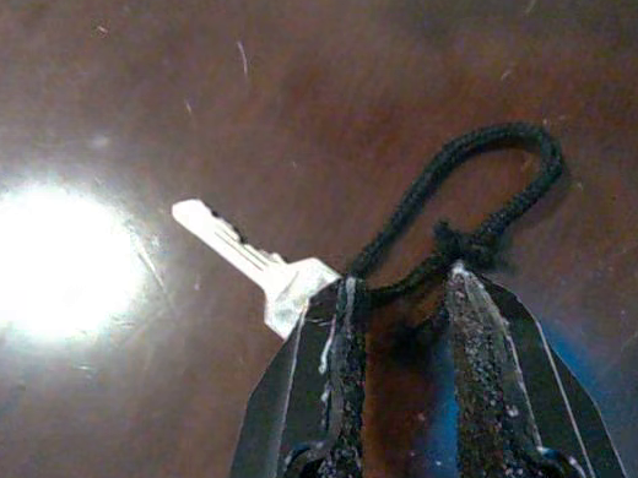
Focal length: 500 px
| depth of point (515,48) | 15 cm |
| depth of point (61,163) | 15 cm |
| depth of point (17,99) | 16 cm |
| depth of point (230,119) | 15 cm |
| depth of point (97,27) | 16 cm |
